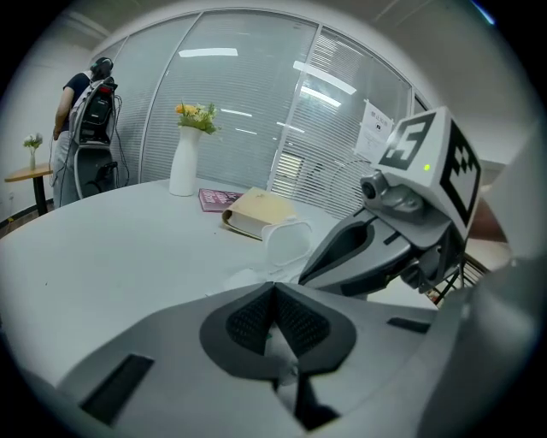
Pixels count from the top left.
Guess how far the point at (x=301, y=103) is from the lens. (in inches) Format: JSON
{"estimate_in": 27.3}
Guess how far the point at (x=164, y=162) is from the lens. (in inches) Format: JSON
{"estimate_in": 30.1}
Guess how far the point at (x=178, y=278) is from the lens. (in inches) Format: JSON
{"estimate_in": 5.4}
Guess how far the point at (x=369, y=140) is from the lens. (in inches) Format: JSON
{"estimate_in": 31.1}
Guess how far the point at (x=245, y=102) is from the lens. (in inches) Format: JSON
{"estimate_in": 26.7}
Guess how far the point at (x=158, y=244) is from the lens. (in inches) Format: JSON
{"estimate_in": 6.9}
